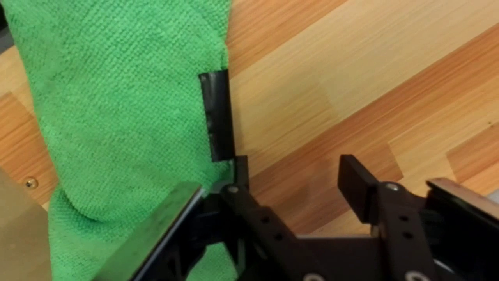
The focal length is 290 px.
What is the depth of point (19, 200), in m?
0.270
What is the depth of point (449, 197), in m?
0.115
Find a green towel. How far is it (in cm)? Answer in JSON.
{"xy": [117, 54], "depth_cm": 13.7}
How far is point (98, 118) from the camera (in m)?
0.146
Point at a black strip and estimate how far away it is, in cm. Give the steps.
Pixel: (213, 79)
Edge pixels: (213, 72), (227, 160)
Size in pixels = √((227 - 213)² + (160 - 72)²) = 89 px
Actual size ≈ 5.0 cm
Distance from the camera = focal length × actual size / size in pixels = 290 × 5.0 / 89 = 16.3 cm
